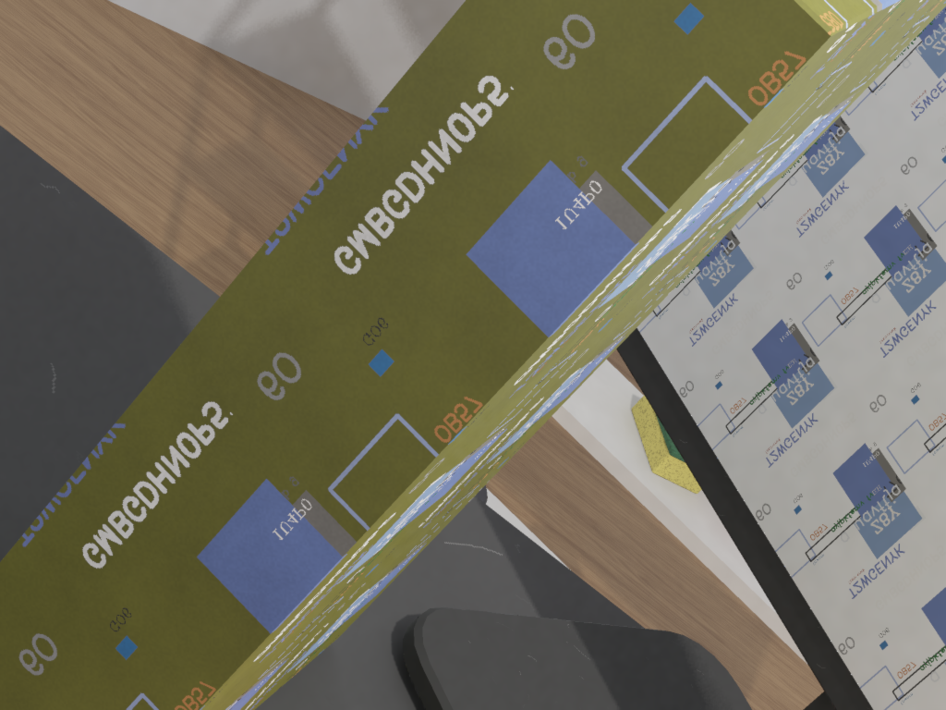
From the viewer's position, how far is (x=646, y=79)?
0.389 meters

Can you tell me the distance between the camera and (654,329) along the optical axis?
74.6 cm

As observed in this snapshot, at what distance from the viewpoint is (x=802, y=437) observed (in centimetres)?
69.7

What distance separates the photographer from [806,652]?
683mm

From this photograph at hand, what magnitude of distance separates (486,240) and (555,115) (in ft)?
0.093

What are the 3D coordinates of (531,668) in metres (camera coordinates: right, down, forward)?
(0.020, 0.105, 0.721)

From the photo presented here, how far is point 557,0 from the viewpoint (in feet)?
1.283

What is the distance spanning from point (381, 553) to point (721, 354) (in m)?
0.235

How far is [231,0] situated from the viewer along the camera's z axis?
3.111 m

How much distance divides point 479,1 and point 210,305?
393 mm

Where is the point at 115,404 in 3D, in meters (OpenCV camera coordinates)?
(-0.115, 0.016, 0.695)

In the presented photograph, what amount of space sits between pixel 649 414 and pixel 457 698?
147.1 centimetres

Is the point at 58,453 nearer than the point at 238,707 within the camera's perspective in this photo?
No

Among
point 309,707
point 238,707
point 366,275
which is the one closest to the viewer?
point 366,275

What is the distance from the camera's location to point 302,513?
0.438 m

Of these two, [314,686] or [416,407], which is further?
[314,686]

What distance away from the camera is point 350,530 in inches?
17.12

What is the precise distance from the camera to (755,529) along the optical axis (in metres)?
0.704

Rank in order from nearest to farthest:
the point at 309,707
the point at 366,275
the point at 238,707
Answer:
the point at 366,275
the point at 238,707
the point at 309,707

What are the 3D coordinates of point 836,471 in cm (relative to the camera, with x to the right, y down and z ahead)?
(11.5, 3.7, 68.6)

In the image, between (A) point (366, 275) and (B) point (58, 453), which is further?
(B) point (58, 453)

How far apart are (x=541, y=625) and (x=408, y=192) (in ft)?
1.172

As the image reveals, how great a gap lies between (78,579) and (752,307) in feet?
1.042
